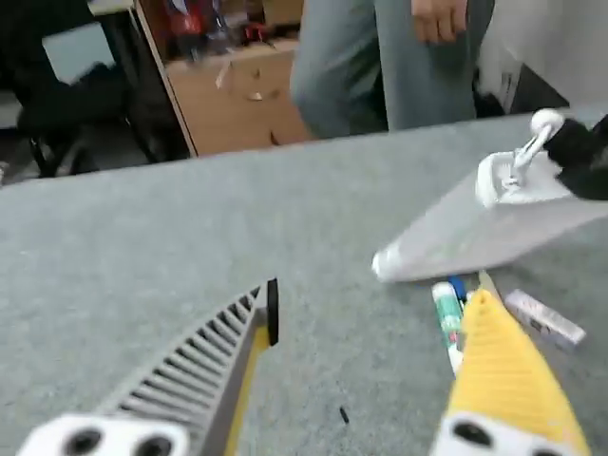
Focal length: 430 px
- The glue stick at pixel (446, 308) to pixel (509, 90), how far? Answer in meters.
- That's roughly 1.488 meters.
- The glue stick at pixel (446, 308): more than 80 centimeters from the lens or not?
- No
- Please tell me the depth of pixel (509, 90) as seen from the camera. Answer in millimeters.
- 1583 millimeters.
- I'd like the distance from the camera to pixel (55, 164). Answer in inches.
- Its depth is about 72.3 inches.
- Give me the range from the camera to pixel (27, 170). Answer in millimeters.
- 1991 millimeters.
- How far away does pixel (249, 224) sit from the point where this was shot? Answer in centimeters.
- Close to 50.1 centimeters.
